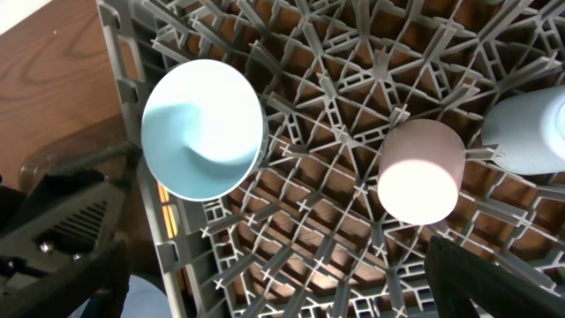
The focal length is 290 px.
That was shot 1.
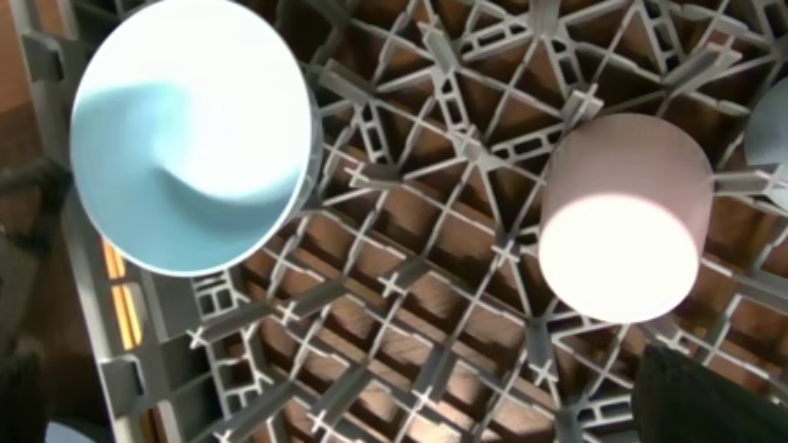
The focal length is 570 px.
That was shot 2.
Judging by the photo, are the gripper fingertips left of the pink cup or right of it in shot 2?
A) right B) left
B
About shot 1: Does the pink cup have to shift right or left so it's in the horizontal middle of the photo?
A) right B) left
B
